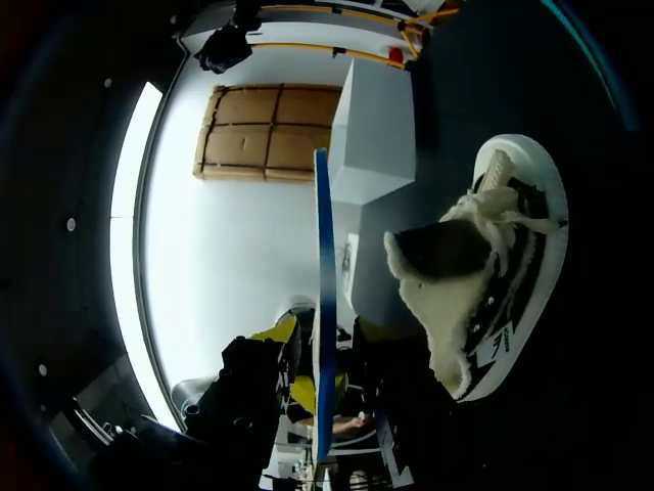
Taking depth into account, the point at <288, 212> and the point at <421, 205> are 1.27 m apart.
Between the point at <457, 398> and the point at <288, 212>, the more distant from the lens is the point at <288, 212>.
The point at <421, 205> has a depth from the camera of 0.35 m.
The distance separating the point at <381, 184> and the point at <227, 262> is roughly 1.39 m.
